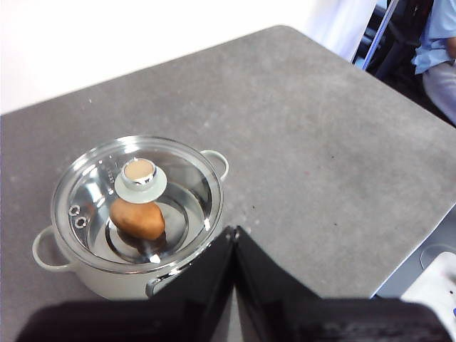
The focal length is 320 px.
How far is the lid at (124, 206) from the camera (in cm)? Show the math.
True size ≈ 23.4 cm
Endpoints: (54, 223), (219, 184)
Size in the image = √((219 − 54)² + (223 − 184)²) = 170 px
Depth = focal length × true size ÷ size in the image = 320 × 23.4 ÷ 170 = 44.0 cm
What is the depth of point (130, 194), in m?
0.431
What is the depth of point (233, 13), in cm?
96.1
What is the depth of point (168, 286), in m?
0.085
